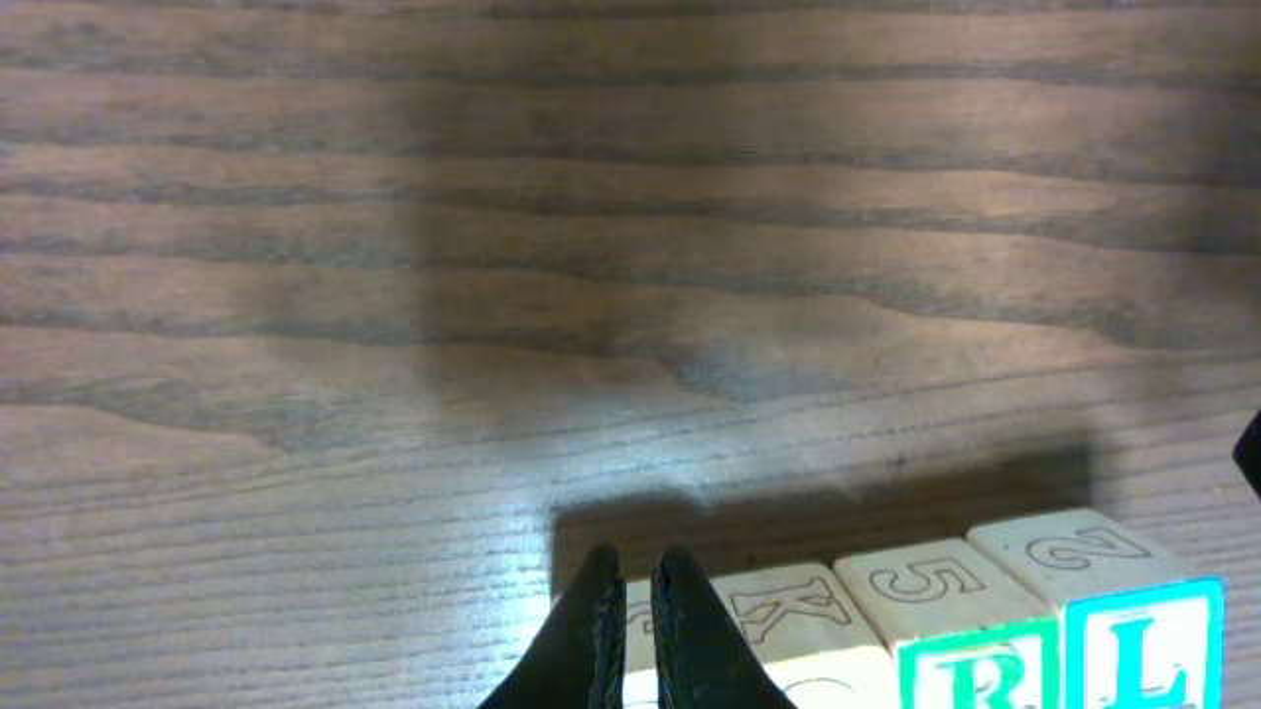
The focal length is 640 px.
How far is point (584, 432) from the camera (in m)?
0.129
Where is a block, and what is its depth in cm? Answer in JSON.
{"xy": [966, 627], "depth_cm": 11.2}
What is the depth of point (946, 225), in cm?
12.8
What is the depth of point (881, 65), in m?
0.122
